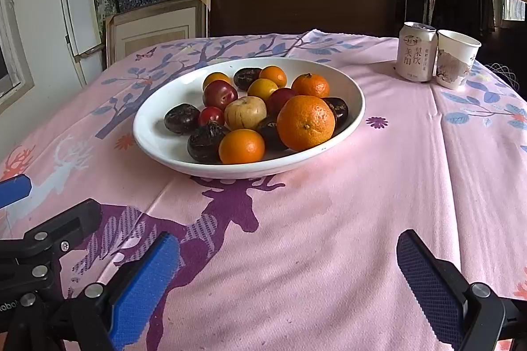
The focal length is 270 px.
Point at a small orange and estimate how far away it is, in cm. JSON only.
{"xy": [241, 147], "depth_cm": 21.4}
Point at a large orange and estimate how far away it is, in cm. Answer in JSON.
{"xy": [305, 119], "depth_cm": 20.9}
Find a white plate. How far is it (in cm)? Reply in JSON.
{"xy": [148, 125], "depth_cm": 27.4}
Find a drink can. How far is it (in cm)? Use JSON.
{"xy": [416, 39], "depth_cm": 35.4}
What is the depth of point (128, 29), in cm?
113.5
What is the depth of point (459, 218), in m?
0.188
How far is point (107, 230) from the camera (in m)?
0.195
